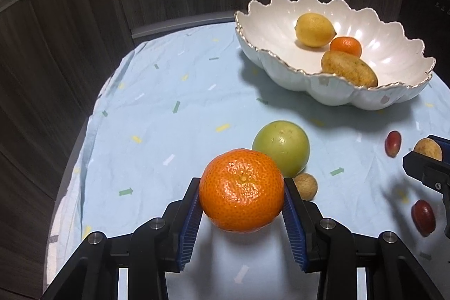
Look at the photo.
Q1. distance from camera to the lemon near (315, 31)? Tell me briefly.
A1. 27.8 centimeters, roughly.

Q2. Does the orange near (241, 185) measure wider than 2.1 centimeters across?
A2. Yes.

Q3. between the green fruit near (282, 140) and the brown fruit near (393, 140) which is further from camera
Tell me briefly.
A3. The brown fruit is deeper.

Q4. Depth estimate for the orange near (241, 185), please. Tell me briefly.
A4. About 9.5 centimeters.

